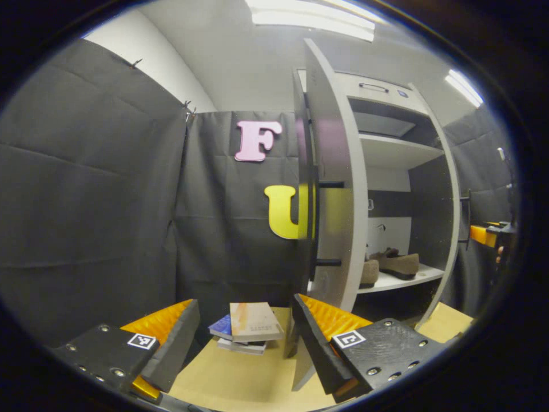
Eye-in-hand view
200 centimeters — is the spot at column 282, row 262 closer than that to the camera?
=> Yes.
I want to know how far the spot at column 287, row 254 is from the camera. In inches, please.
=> 41.0 inches.
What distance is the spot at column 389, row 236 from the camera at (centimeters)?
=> 69.9 centimeters.
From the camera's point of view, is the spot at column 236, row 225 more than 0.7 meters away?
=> Yes.
